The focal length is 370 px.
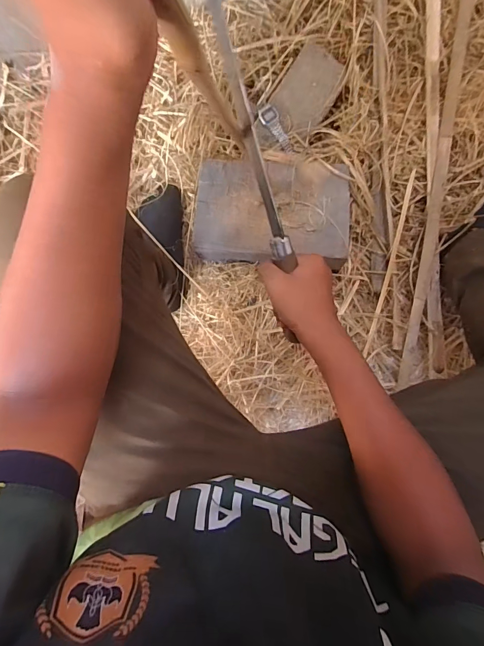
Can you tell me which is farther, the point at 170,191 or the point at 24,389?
the point at 170,191

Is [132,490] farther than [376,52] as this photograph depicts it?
No

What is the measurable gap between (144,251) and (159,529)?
0.246 meters

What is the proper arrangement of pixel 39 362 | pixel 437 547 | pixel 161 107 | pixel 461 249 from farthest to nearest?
pixel 161 107, pixel 461 249, pixel 437 547, pixel 39 362

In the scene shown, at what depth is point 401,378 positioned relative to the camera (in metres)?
0.702

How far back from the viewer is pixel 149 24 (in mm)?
170

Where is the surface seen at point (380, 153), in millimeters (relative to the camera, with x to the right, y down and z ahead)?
(261, -319, 688)

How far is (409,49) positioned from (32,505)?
90.5 cm

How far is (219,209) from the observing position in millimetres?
668

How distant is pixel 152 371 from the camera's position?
0.349m

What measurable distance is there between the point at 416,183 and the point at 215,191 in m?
0.386

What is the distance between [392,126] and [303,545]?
2.363 feet

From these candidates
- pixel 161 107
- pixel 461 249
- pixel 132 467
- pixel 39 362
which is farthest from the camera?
pixel 161 107

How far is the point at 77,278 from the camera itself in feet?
0.775

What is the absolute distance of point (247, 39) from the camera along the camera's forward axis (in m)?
0.698

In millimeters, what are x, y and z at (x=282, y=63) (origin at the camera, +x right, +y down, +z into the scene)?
(77, -497, 704)

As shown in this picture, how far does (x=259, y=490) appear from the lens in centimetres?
34.4

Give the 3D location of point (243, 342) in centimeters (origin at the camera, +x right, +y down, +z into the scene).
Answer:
(0.3, 3.8, 71.0)

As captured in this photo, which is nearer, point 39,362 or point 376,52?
point 39,362

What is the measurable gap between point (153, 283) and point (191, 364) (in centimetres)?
9.4

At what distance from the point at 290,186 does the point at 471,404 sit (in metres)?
0.448

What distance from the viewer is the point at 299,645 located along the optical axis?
0.669 feet

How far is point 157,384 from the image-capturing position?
353mm
